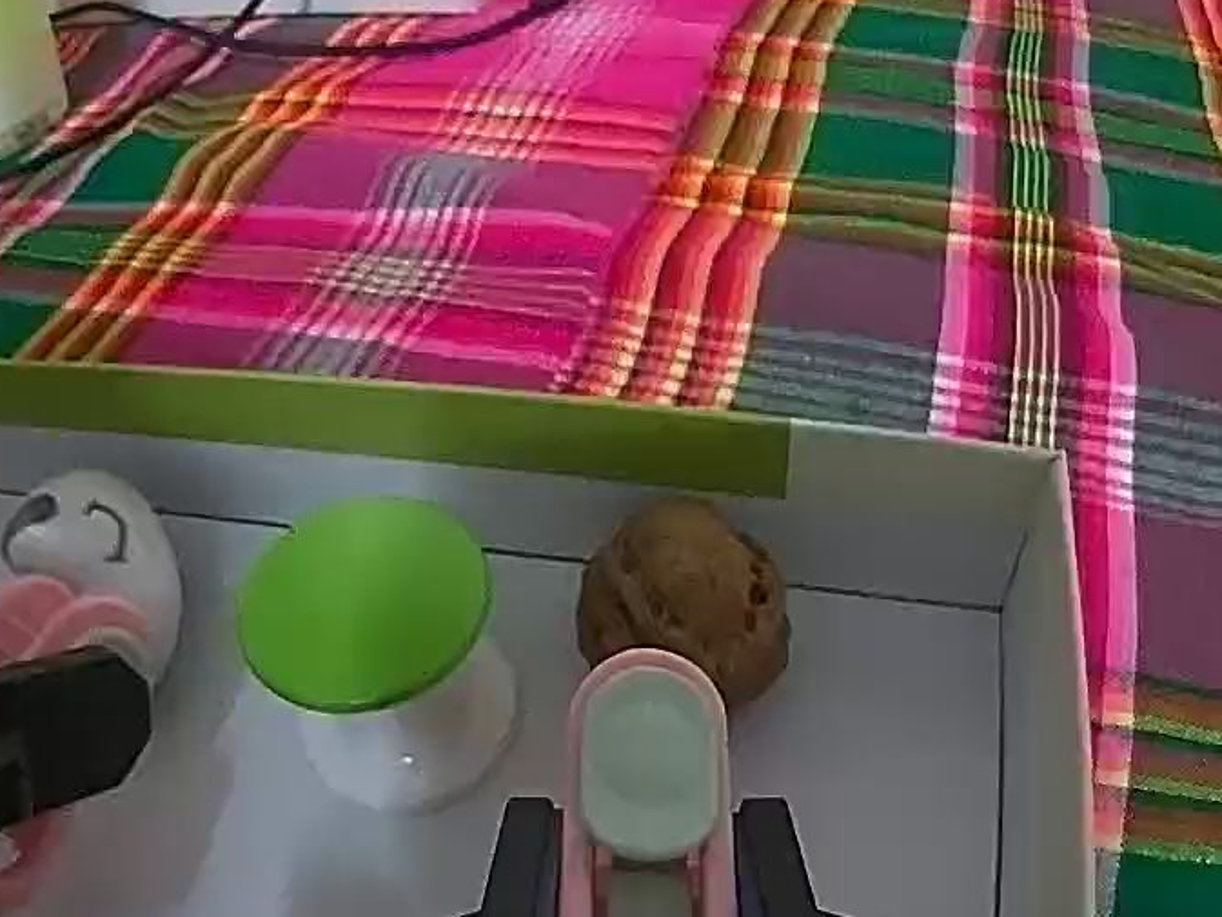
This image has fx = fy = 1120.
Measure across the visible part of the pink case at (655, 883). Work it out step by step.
True span ≈ 1.7 cm
Opposite edges: (561, 883), (734, 883)
Span in the image = 734 - 561 = 173 px
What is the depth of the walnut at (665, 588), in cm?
14.5
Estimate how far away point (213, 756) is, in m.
0.158
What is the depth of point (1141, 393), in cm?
19.9
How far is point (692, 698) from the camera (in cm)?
11.9
